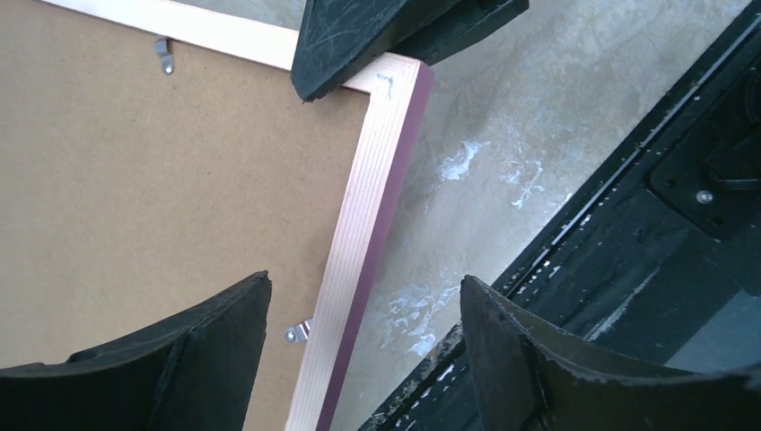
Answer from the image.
How much farther forward along the tool axis is the board at pixel (175, 170) than the fingertips? Tell me briefly.
6.1cm more.
Tell me the along-axis distance from the gripper's tips to the metal clip at pixel (162, 45). Tell me briefly.
Still 10.3cm.
Gripper aimed at the metal clip at pixel (162, 45), within 5cm? Write 1 for yes and 0 for no.
0
